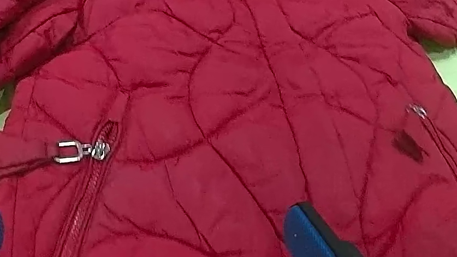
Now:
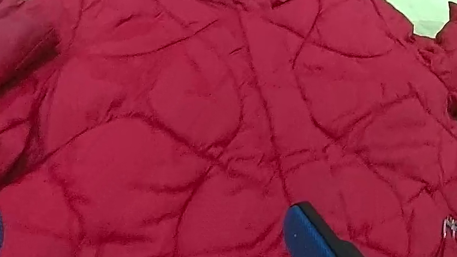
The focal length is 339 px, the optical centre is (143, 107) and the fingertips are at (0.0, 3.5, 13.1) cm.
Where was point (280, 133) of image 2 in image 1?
[264, 32]
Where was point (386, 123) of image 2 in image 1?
[350, 30]
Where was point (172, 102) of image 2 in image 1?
[182, 4]
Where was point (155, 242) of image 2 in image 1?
[174, 86]
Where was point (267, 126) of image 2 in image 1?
[254, 27]
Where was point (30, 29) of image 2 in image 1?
out of view
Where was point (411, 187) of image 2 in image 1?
[374, 75]
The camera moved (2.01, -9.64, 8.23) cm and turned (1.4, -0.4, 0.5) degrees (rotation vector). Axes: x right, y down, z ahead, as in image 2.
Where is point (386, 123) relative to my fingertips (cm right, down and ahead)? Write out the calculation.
Match in image 1: (350, 30)
Lens distortion: too large to triangulate
Depth ≈ 24.5 cm
Right of the camera ≈ 21.7 cm
Down from the camera ≈ 1.4 cm
From the fingertips = (right, down, depth) − fingertips = (21.7, 1.4, 24.5) − (0.0, 3.5, 13.1) = (21.7, -2.1, 11.4) cm
Between the fingers? no
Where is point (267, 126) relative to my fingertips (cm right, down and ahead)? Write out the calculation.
Match in image 1: (254, 27)
Lens distortion: too large to triangulate
Depth ≈ 26.7 cm
Right of the camera ≈ 10.2 cm
Down from the camera ≈ 1.6 cm
From the fingertips = (right, down, depth) − fingertips = (10.2, 1.6, 26.7) − (0.0, 3.5, 13.1) = (10.2, -1.9, 13.6) cm
Between the fingers? no
